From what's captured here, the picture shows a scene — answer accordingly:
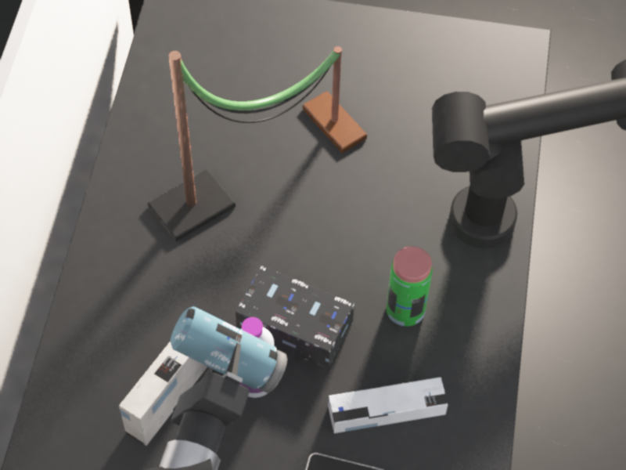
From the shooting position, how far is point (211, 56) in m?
2.423

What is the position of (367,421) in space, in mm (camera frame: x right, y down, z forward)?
(82, 279, 2023)

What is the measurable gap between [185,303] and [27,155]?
34.0 centimetres

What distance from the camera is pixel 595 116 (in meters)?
2.105

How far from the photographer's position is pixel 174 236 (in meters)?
2.205

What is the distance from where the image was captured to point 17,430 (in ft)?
6.676

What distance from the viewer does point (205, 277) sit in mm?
2180

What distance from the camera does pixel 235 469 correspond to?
2007 mm

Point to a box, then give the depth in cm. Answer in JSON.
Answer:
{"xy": [158, 393], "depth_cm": 196.2}

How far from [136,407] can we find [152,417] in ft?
0.147

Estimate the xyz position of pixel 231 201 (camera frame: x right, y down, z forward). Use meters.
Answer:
(-0.136, -0.055, 2.241)

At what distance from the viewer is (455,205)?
2219 millimetres

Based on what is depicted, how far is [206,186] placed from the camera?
2.256 meters

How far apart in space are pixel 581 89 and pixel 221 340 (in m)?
0.721

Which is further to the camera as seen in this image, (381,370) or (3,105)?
(381,370)

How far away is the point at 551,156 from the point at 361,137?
0.942 meters

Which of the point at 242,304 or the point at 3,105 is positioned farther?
the point at 242,304

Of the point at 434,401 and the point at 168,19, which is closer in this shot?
the point at 434,401
